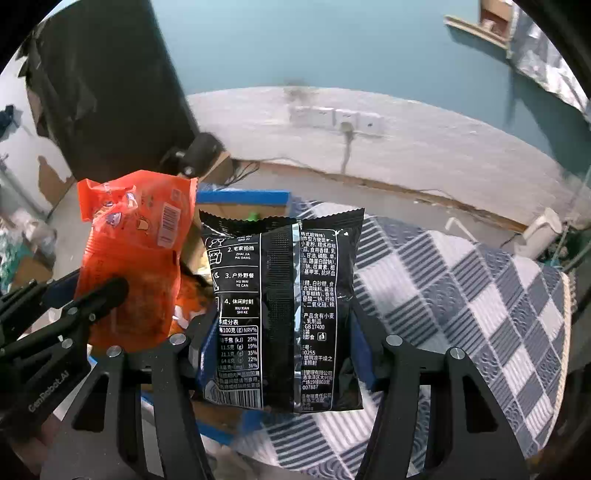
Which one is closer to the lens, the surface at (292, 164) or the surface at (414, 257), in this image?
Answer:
surface at (414, 257)
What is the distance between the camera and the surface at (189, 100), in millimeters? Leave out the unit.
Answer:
838
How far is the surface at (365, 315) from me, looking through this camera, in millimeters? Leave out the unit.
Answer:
92
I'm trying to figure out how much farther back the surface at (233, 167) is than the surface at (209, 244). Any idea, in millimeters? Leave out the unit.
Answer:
979
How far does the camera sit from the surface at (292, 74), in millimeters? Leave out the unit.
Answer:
623
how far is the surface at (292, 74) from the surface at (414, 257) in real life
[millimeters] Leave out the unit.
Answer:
682
